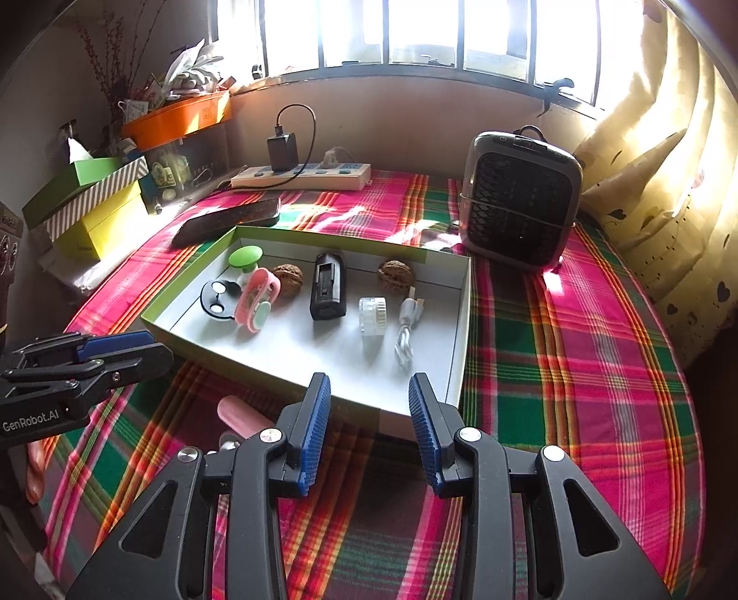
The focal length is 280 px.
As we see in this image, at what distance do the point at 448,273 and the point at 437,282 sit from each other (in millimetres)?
14

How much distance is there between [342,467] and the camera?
0.14m

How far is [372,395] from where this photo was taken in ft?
0.58

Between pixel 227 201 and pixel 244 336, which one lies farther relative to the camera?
pixel 227 201

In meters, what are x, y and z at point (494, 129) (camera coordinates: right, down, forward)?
(0.237, -0.335, 0.411)

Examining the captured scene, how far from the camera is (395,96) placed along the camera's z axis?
430 millimetres

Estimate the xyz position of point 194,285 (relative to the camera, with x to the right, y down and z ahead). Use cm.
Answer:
(-16.5, -2.4, 23.7)

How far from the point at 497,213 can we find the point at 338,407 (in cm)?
22.1

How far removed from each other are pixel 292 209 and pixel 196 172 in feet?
1.14

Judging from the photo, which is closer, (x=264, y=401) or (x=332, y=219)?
(x=264, y=401)

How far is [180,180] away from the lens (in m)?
0.47

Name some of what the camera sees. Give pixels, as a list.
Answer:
- coiled white cable (407,332)

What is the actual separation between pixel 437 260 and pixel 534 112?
424 mm

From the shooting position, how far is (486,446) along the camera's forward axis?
71 mm

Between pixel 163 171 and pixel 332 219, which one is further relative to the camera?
pixel 163 171

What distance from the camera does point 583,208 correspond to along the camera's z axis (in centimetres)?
38.2

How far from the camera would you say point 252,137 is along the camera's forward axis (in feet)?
1.83

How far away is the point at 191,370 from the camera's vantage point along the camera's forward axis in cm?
19.0
